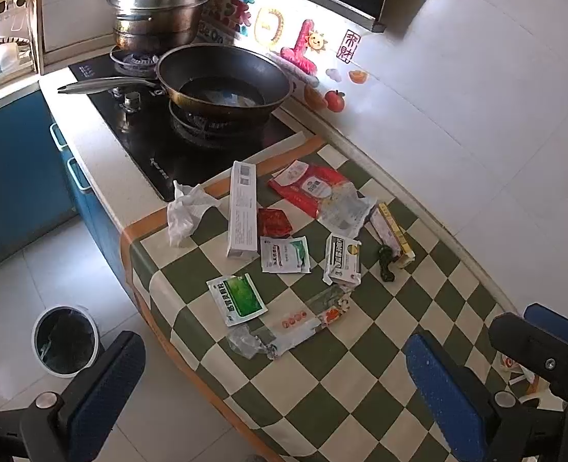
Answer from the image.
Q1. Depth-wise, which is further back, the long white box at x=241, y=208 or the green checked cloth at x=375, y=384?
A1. the long white box

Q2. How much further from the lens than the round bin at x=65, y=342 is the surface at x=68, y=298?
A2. 192 mm

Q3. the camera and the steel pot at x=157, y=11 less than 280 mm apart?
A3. no

